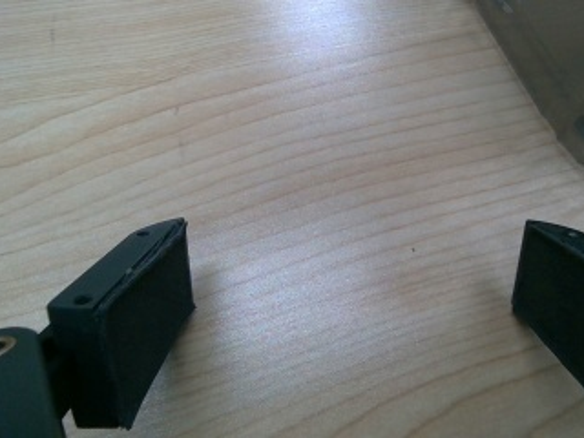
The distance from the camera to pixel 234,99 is 134 mm.
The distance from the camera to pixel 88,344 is 63 mm.
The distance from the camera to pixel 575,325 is 69 mm.
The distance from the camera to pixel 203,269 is 106 mm.
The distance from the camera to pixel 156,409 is 91 mm.
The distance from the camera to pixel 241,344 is 97 mm.
